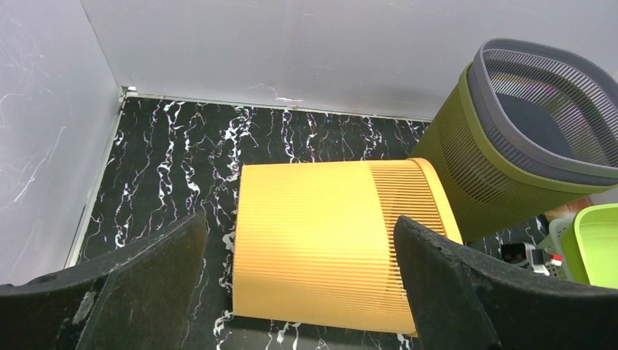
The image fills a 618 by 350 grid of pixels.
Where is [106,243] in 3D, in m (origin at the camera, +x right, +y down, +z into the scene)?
(-0.355, 0.118, 0.564)

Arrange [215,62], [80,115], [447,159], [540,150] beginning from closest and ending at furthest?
[540,150] → [447,159] → [80,115] → [215,62]

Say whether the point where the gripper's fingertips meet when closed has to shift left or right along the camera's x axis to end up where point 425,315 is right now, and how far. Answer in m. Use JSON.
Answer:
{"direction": "right", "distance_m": 0.046}

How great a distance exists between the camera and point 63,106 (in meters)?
0.53

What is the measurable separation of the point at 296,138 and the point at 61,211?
1.591 ft

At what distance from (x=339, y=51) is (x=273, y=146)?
260 mm

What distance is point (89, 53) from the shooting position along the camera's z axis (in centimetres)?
60.4

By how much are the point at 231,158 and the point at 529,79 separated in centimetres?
60.2

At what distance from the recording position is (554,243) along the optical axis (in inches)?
24.29

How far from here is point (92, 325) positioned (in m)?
0.07

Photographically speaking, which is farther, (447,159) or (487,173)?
(447,159)

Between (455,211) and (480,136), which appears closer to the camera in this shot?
(480,136)

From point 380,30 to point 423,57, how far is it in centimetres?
13.2

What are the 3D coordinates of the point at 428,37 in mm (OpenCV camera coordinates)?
(273, -306, 680)

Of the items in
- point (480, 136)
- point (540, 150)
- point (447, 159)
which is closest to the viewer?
point (540, 150)

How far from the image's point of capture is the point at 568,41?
27.49 inches

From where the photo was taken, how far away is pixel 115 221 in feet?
1.92

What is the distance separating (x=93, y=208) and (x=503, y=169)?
27.44 inches

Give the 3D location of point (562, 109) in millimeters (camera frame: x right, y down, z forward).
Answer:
(474, -126, 569)

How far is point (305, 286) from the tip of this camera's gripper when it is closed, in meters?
0.25

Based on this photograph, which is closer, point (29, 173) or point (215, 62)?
point (29, 173)

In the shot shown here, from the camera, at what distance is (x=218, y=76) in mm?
734

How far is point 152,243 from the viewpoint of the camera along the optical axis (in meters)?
0.10

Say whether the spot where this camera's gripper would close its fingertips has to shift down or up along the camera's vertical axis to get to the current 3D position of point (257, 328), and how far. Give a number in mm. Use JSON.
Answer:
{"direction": "down", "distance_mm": 239}

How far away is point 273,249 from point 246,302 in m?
0.09

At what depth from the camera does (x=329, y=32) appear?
2.164ft

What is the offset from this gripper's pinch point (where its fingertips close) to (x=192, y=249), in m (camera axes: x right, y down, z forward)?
(-0.042, 0.010, -0.024)
